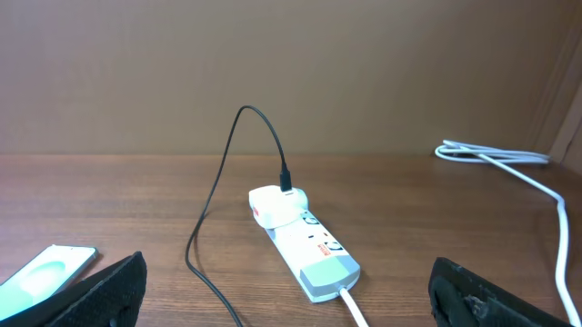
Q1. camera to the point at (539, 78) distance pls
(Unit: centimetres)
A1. approximately 59.1 centimetres

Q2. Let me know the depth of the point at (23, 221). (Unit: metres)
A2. approximately 0.432 metres

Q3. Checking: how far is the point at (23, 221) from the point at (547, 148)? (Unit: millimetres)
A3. approximately 1007 millimetres

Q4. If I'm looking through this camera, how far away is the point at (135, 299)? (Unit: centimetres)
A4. approximately 8.8 centimetres

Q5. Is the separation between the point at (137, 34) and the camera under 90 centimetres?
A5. yes

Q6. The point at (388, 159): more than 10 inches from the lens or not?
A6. yes

